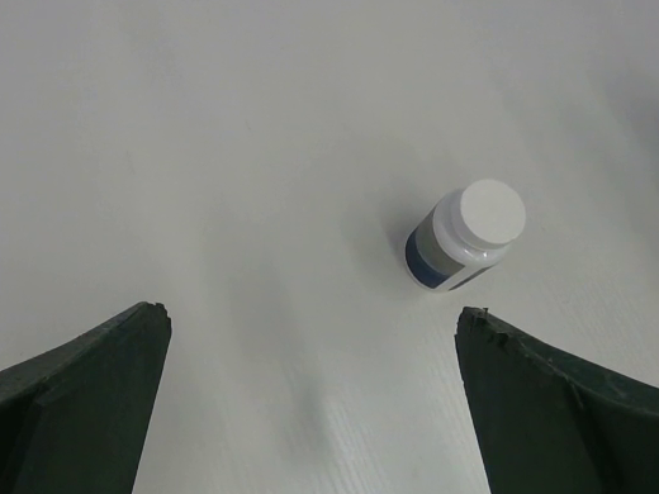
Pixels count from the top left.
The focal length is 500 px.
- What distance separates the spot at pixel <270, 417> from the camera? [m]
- 0.300 meters.
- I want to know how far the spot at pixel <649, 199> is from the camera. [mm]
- 397 millimeters.
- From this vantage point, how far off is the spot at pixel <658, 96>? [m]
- 0.434 meters.
